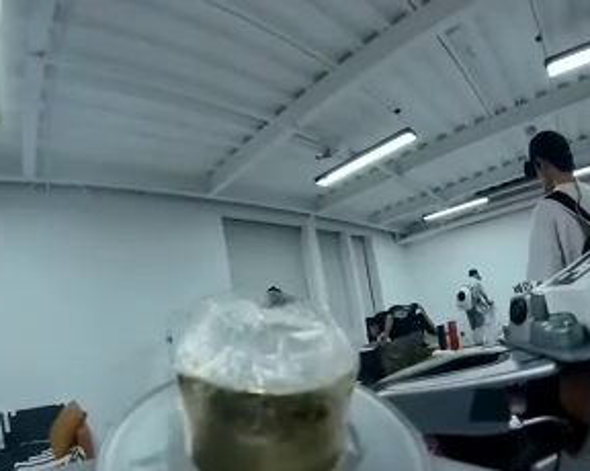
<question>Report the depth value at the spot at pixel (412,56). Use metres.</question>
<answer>2.33</answer>
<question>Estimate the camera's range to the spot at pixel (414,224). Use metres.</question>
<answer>5.92</answer>
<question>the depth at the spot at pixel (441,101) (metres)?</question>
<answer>2.93</answer>
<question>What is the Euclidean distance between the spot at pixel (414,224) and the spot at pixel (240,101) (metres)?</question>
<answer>4.44</answer>
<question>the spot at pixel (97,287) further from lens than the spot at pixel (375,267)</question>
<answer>no</answer>
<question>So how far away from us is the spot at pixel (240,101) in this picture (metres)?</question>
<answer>2.54</answer>
